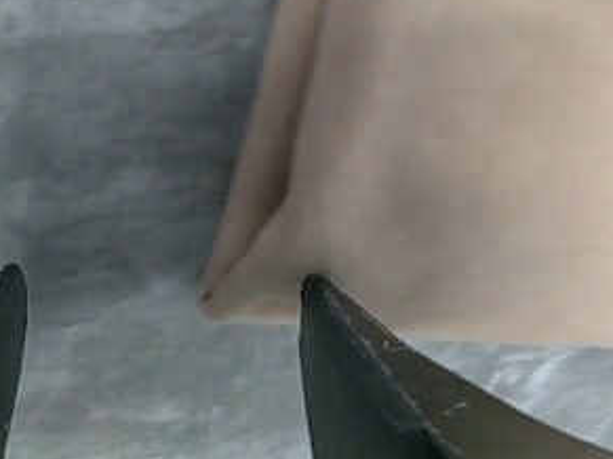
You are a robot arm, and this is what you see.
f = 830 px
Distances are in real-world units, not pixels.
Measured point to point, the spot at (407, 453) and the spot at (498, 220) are 10 cm apart.
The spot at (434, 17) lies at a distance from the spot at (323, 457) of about 8 cm.
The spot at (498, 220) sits 17 cm from the camera.
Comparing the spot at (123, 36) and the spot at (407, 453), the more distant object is the spot at (123, 36).
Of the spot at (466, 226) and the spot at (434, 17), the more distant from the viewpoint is the spot at (466, 226).
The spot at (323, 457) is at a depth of 13 cm.
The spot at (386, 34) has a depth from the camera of 15 cm.
